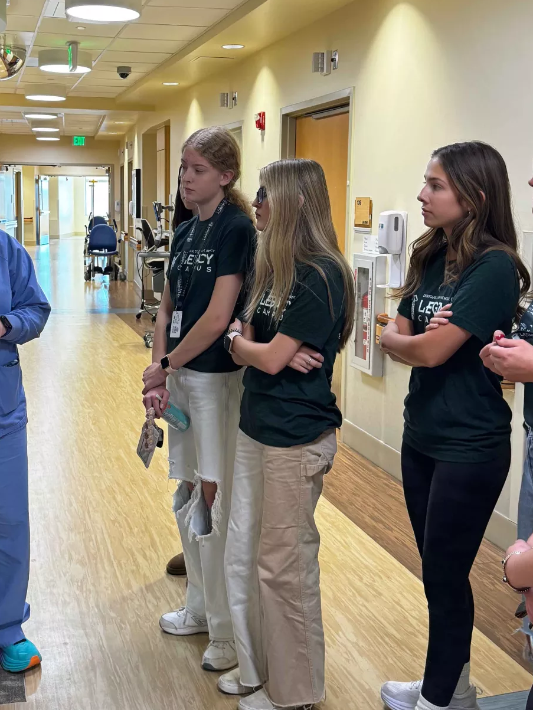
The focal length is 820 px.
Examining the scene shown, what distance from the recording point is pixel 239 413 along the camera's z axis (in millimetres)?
2553

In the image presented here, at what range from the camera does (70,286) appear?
1394 centimetres

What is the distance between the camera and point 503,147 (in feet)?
12.0

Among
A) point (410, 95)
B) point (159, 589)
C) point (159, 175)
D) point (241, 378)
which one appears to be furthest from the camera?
point (159, 175)

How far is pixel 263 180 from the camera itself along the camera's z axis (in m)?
2.35

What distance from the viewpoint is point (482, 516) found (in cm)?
210

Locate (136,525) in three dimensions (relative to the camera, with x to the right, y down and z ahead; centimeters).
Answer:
(-60, 78, 380)

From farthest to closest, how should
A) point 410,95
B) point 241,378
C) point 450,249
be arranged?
point 410,95, point 241,378, point 450,249

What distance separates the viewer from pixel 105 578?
327 cm

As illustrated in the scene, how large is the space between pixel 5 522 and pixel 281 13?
4.10 metres

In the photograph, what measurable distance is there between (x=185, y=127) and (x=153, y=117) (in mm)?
2113

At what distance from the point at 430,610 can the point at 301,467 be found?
48 centimetres

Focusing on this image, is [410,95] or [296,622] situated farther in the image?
[410,95]

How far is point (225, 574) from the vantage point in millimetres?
2583

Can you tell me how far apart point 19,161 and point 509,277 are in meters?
18.7

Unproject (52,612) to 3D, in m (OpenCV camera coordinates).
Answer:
(-0.78, 0.93, 3.00)

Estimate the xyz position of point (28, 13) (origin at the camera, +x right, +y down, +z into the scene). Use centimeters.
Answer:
(-184, -264, 604)

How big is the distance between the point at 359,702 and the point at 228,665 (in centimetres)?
42

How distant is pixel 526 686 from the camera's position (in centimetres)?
269

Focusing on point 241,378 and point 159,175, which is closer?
point 241,378

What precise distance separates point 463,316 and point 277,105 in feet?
15.7

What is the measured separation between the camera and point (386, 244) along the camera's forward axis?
4574mm

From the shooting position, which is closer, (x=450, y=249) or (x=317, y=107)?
(x=450, y=249)
